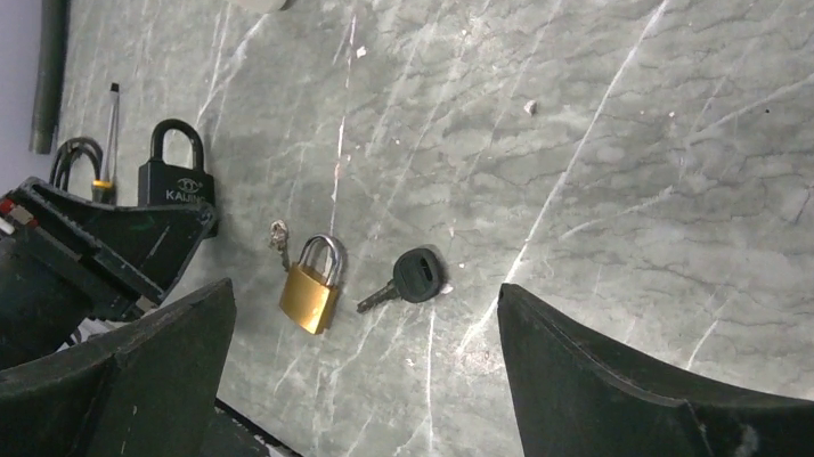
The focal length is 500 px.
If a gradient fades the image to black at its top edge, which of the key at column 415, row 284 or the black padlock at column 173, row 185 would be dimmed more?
The black padlock.
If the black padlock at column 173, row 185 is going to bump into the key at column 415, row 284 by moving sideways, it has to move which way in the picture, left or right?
Right.
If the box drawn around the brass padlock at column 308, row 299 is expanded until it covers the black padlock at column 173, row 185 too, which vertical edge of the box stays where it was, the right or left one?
Right.
